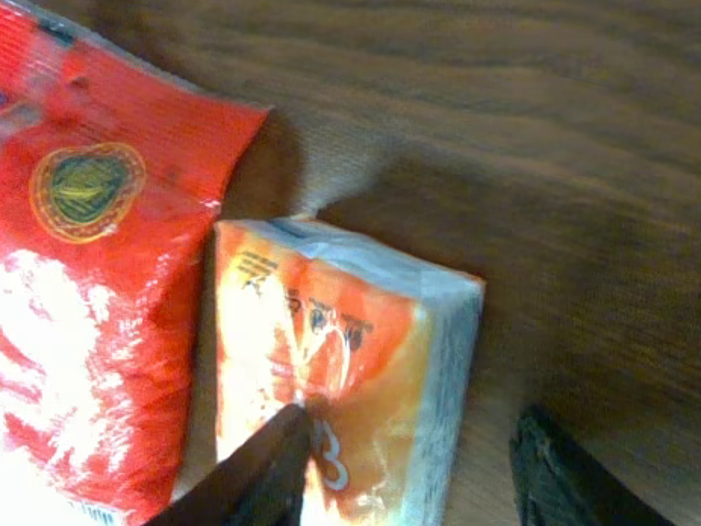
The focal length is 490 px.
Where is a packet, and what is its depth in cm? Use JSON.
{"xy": [348, 319], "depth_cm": 8.2}
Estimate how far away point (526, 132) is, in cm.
8.8
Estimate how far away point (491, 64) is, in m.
0.089
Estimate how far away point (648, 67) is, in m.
0.076
